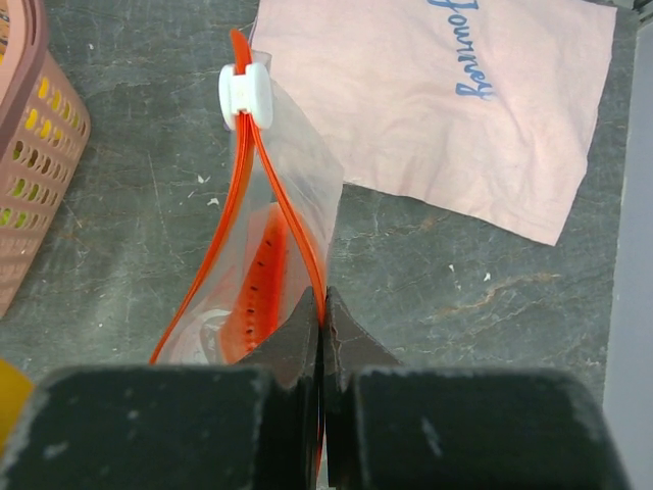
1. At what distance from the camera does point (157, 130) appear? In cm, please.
Approximately 38.1 centimeters.
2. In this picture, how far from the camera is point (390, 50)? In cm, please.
Its depth is about 41.5 centimeters.
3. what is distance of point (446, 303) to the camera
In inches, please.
Approximately 17.5 inches.
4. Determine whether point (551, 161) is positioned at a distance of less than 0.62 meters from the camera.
Yep
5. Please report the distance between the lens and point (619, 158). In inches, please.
About 20.1 inches.
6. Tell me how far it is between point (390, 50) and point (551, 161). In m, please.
About 0.228 meters.
